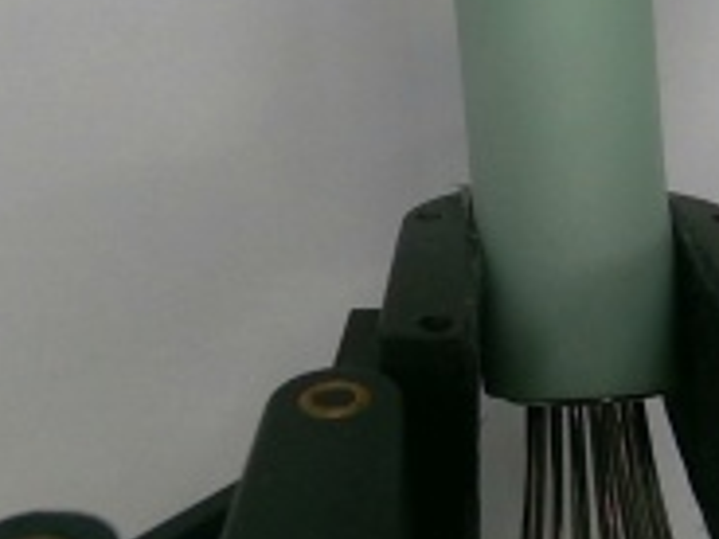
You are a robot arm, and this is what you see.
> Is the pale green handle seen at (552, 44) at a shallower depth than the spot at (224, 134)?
yes
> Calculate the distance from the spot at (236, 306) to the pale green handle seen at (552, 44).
approx. 7.1 cm
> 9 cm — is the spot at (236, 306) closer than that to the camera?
no
